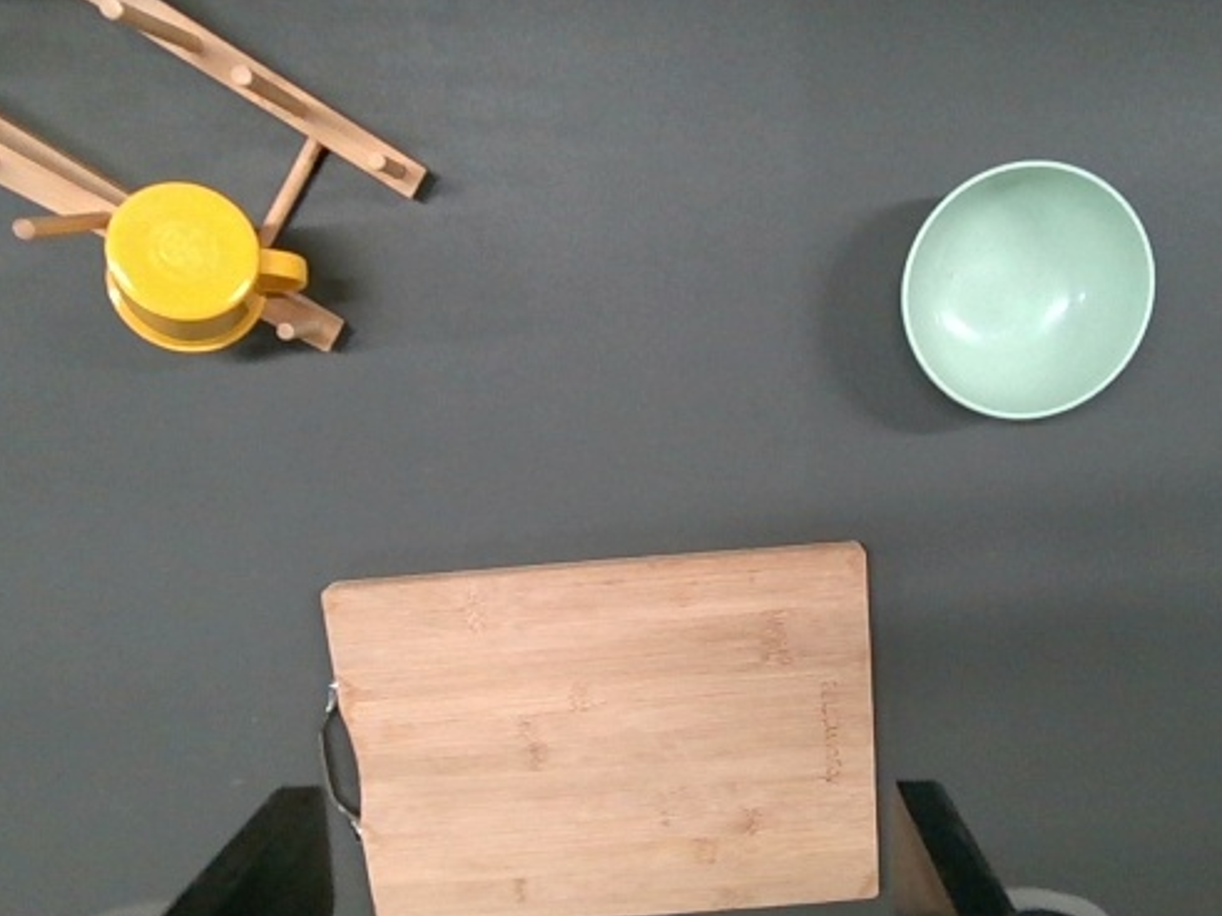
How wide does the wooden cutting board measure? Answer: 32.6 centimeters
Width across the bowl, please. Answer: 13.3 centimeters
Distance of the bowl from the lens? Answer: 55.2 centimeters
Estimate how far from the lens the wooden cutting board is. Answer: 60.7 centimeters
